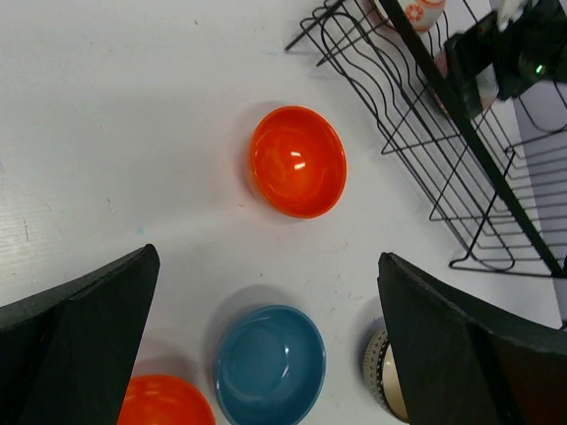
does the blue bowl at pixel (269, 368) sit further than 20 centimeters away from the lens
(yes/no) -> Yes
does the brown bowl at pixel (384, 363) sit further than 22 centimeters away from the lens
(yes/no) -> Yes
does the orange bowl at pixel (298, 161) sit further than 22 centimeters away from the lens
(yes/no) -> Yes
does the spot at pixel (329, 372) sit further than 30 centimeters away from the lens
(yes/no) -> Yes
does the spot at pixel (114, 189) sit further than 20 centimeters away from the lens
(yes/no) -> Yes
